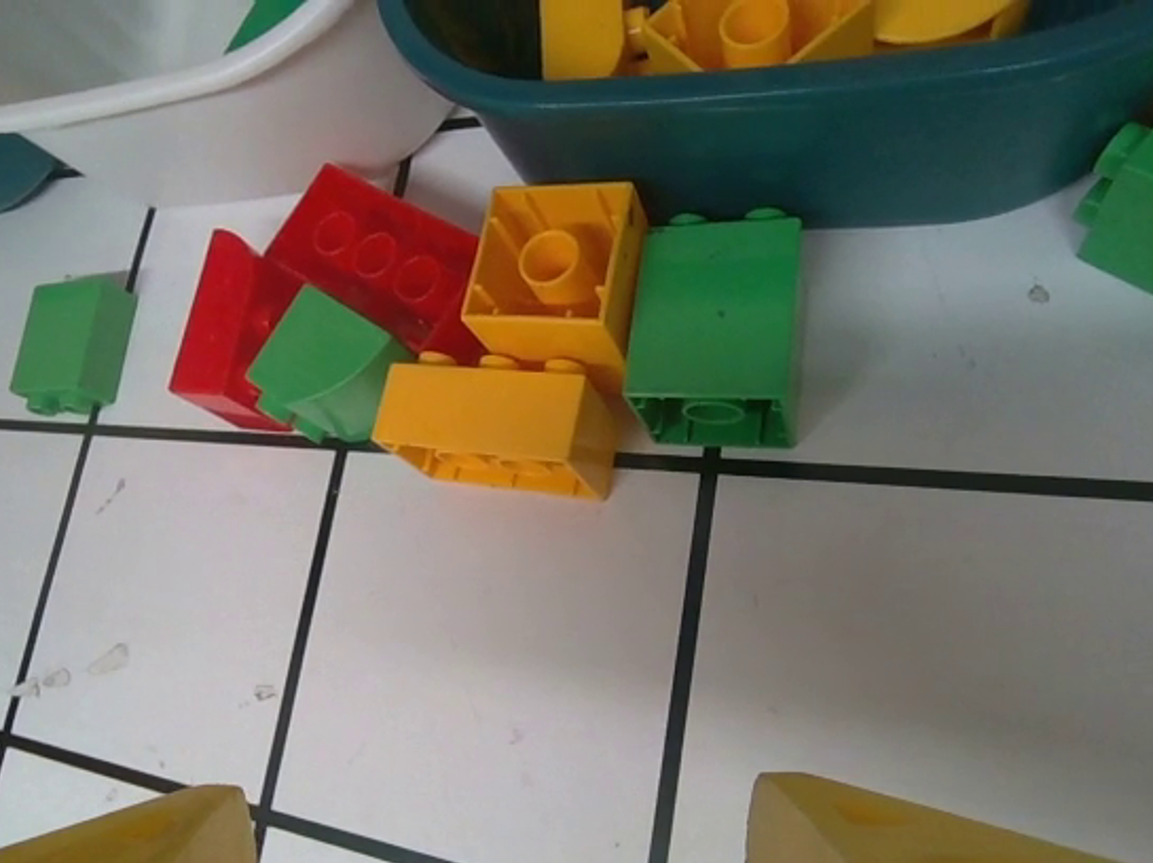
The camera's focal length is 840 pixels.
<question>Taking x to grow rightward, would the offset dx = x_centre - x_object for the lone green brick near (79,341) be negative or positive?</question>
<answer>positive</answer>
<question>If a hand at the photo's centre retreats from the white tub near (163,108), does it go left or right?</question>
<answer>right</answer>
<question>If you number the objects in this photo along a horizontal line so that the green wedge near (320,360) gets a smaller number than the lone green brick near (79,341), do you start counting from the right or left?</question>
<answer>right</answer>
<question>Which way, right or left, is the wrong direction to pan the camera to centre the white tub near (163,108)?</question>
<answer>right</answer>
